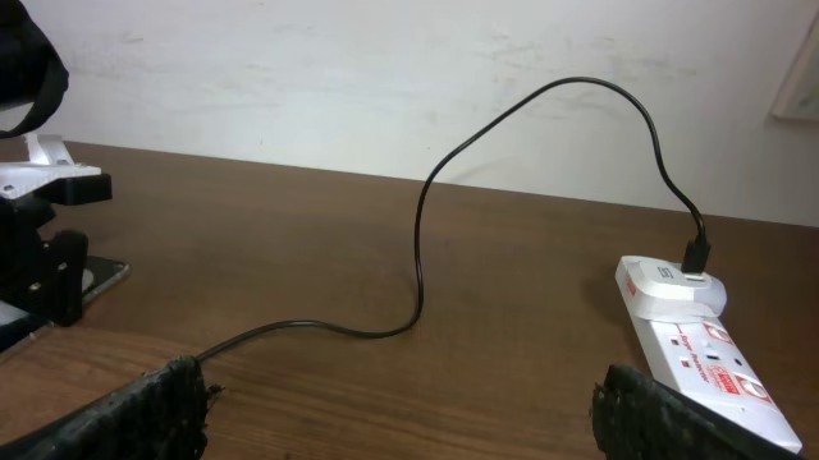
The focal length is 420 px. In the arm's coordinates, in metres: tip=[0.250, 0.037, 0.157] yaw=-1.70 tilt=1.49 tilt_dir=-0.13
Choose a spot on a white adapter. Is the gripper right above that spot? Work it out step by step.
White adapter: at (675, 300)
Going straight down, the gripper lands: below the image
Error right in the image ≈ 0.214 m
Error up in the image ≈ 0.191 m
Image right, in the arm's axes = (cos(yaw), sin(yaw)) = (cos(-1.70), sin(-1.70)) = (-0.129, -0.992)
Image up, in the arm's axes = (-sin(yaw), cos(yaw)) = (0.992, -0.129)
Move = error right × image right + error up × image up = 0.214 × (-0.129, -0.992) + 0.191 × (0.992, -0.129) = (0.162, -0.237) m
New position = tip + move = (0.250, 0.037) + (0.162, -0.237) = (0.412, -0.200) m
Length of the move = √(0.162² + (-0.237)²) = 0.287 m
Lined up (within 0.02 m)? 0.287 ≥ 0.02, so no
